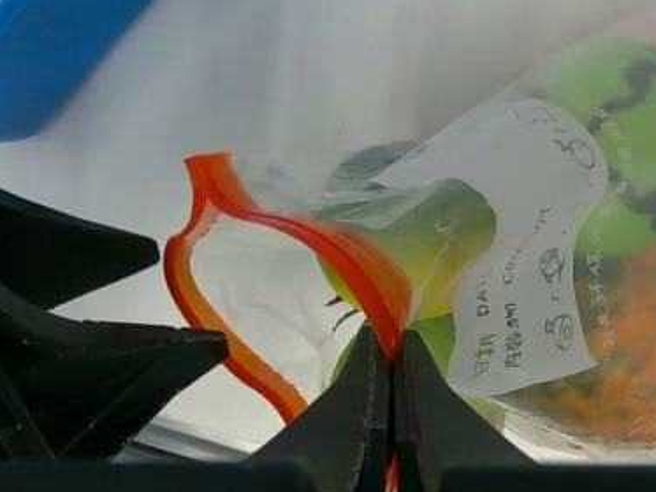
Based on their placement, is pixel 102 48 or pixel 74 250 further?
pixel 102 48

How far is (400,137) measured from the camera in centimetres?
41.0

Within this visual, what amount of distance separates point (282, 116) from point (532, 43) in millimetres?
160

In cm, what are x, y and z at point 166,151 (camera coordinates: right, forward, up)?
(-10.8, 48.0, 6.3)

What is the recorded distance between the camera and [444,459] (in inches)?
3.10

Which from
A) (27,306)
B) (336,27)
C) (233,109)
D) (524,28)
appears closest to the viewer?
(27,306)

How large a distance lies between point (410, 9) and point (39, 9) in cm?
20.4

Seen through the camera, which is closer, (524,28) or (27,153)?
(524,28)

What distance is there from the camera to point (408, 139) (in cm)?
40.7

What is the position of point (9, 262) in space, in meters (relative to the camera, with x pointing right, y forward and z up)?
(-0.128, 0.292, -0.007)

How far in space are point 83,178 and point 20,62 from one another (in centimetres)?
10.8

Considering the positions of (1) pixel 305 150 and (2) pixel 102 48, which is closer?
(1) pixel 305 150

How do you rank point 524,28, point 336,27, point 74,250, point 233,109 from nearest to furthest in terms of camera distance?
point 74,250 → point 524,28 → point 336,27 → point 233,109

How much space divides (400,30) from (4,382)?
0.962ft

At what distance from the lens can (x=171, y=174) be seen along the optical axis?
1.571 feet

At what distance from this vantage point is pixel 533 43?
373 mm

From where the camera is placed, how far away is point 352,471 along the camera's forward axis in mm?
75

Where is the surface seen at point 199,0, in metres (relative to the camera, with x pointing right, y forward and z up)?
(-0.083, 0.460, 0.160)

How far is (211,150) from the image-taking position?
46.4cm

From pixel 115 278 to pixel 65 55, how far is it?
193 mm

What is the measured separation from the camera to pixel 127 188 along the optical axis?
495mm

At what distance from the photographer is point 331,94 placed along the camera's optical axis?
16.77 inches

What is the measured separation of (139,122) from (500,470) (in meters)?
0.482
